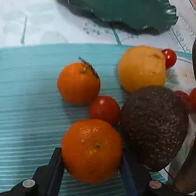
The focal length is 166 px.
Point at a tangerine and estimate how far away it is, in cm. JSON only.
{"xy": [91, 151], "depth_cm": 10.1}
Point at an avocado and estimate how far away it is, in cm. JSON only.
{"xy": [155, 126], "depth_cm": 11.3}
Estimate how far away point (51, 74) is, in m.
0.173
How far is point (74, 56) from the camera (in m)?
0.188
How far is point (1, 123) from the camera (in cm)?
14.3
